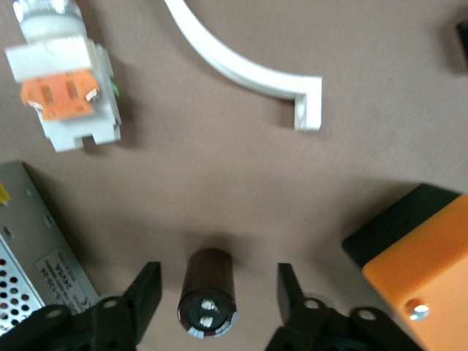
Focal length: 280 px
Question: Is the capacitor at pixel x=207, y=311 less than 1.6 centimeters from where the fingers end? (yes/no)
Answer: No

